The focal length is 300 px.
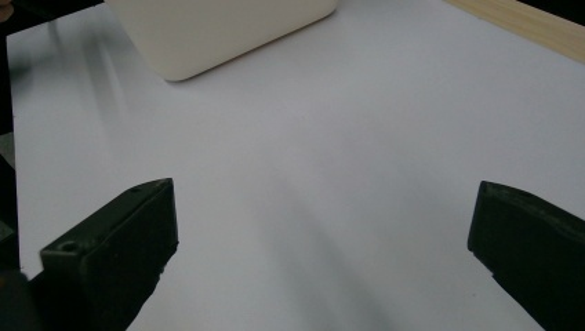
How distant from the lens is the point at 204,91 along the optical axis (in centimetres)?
32.3

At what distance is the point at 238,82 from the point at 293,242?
0.19m

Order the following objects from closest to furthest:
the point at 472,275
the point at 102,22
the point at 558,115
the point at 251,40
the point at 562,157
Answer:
1. the point at 472,275
2. the point at 562,157
3. the point at 558,115
4. the point at 251,40
5. the point at 102,22

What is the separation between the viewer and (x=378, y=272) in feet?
0.63

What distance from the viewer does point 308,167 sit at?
0.810ft

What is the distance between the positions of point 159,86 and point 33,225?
0.18m

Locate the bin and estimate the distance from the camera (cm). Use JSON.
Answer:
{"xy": [222, 31], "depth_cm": 30.9}

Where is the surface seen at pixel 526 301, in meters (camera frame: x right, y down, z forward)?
(0.056, 0.033, 0.072)

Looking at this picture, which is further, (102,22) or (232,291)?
(102,22)

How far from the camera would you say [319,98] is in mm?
294

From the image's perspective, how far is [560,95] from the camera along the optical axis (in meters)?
0.26

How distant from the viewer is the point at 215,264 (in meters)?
0.21

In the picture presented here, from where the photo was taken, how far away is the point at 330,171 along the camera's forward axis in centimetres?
24.2

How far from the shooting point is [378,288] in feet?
0.61

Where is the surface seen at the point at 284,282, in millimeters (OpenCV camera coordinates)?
(-5, 77, 197)

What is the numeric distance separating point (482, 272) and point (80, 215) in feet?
0.99

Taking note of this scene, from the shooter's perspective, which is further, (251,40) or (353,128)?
(251,40)

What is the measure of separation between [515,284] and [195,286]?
18.5cm
